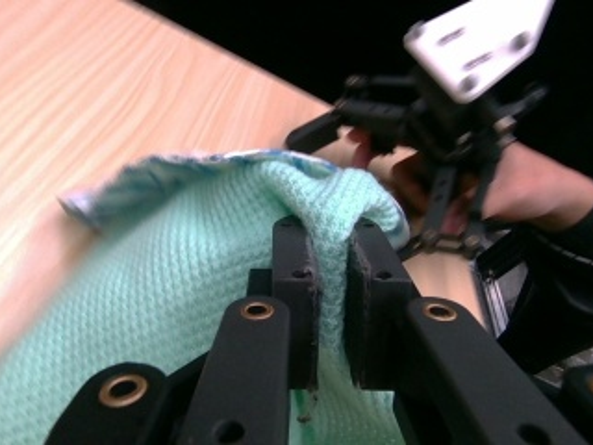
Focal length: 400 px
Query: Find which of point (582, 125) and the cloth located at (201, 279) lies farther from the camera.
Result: point (582, 125)
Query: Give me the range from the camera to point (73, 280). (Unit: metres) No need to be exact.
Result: 0.16 m
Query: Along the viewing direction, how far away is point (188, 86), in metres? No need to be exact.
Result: 0.29 m
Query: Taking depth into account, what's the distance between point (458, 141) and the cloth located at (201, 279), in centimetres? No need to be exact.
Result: 18 cm
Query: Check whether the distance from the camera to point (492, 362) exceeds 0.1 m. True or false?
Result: false
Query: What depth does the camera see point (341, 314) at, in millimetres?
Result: 95 mm
